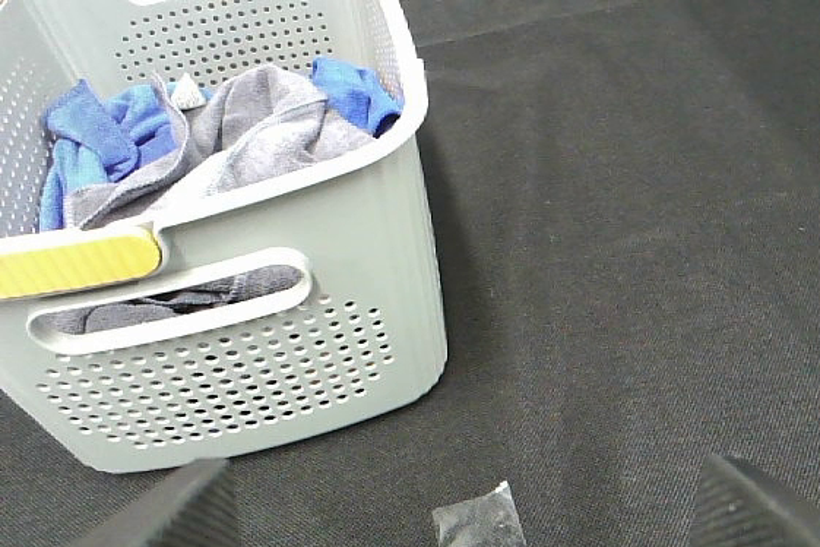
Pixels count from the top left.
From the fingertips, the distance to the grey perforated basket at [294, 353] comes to 26.0 centimeters.
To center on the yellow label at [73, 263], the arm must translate left.
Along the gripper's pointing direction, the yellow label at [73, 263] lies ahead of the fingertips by 17.0 centimeters.
